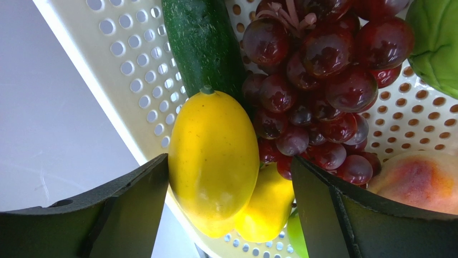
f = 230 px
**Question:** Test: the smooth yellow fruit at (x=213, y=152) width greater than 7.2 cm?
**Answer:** no

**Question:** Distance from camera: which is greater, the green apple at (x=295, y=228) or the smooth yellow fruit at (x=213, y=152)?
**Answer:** The green apple is further.

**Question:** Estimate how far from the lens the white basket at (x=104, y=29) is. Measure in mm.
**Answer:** The white basket at (x=104, y=29) sits about 118 mm away.

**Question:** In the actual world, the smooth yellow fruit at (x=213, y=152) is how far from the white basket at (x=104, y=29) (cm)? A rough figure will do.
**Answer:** Roughly 8 cm.

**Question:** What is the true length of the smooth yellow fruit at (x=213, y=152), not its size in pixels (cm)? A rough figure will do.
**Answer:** 8 cm end to end.

